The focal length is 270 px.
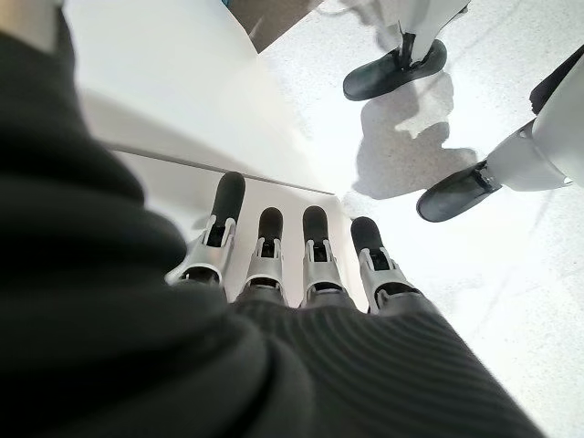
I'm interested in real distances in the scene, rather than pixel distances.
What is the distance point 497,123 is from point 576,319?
339mm

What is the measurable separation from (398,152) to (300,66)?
0.891 feet

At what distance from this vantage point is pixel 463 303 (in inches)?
18.62

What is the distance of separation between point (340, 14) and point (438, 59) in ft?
0.694

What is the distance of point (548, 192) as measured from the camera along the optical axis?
433mm

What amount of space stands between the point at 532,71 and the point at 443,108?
0.137 m

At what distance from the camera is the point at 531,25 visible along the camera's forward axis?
0.431 metres

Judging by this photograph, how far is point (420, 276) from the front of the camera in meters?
0.496

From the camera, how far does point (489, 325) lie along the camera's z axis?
1.504 feet

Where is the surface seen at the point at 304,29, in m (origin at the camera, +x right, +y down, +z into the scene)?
(0.072, -0.400, 0.564)

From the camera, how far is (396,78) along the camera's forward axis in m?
0.490

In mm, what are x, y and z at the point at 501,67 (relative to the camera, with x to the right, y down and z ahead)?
(389, -258, 448)

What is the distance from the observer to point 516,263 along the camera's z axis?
1.466 ft

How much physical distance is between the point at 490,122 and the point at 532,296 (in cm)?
29.5

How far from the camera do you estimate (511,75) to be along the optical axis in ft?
1.451

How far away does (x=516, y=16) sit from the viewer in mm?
438

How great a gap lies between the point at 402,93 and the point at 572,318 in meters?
0.465

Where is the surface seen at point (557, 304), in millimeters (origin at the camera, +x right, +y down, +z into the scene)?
(463, 133, 424)
